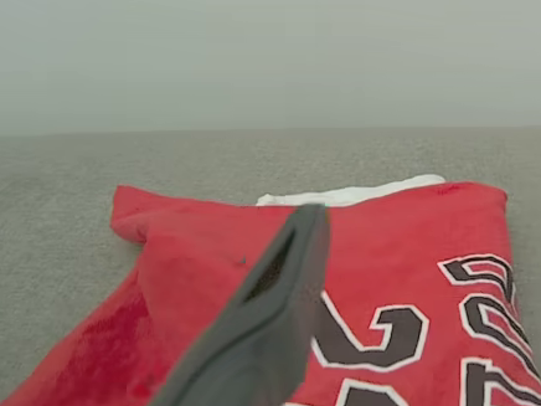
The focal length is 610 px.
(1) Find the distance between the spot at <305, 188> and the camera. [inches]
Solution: About 16.9 inches from the camera.
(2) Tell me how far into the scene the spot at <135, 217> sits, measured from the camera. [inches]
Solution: It's about 14.9 inches away.
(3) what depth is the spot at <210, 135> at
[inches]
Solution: Its depth is about 21.4 inches.
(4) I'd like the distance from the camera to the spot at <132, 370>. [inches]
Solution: Approximately 12.4 inches.
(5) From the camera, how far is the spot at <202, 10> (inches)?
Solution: Roughly 26.3 inches.
